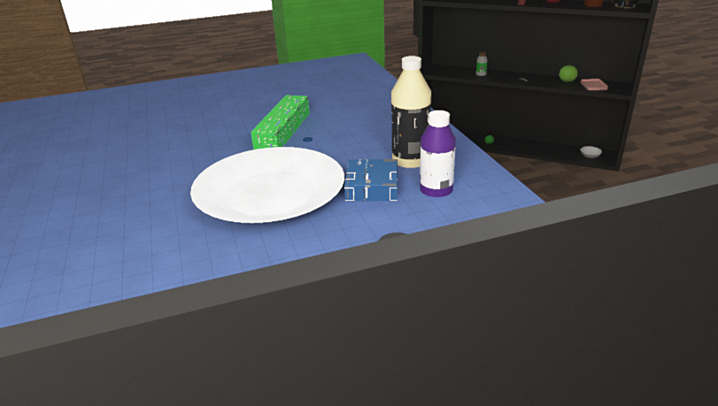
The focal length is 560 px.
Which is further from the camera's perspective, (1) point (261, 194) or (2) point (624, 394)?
(1) point (261, 194)

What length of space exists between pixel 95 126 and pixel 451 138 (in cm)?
75.7

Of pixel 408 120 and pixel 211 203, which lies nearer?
pixel 211 203

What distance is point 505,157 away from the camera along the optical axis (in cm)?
248.3

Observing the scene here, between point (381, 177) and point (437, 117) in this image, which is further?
point (381, 177)

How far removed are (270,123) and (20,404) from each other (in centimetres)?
82.4

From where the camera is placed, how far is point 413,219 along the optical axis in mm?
819

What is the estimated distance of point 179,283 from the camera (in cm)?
71.7

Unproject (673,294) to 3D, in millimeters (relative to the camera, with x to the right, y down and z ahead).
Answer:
(210, 62, 375)

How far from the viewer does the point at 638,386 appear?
0.420 m

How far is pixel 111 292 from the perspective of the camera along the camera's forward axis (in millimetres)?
707

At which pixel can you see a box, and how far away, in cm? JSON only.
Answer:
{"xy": [281, 122], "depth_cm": 104.3}

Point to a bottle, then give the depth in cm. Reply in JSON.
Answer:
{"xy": [409, 113], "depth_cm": 90.4}

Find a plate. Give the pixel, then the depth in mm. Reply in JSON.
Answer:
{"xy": [267, 185], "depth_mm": 915}

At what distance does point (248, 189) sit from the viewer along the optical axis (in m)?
0.905

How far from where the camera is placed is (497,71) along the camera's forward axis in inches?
97.22

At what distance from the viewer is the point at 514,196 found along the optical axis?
0.862 metres

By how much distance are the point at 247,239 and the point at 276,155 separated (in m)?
0.226

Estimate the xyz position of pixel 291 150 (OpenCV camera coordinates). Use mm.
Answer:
(-117, -90, 978)

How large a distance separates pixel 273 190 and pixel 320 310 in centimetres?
63.4
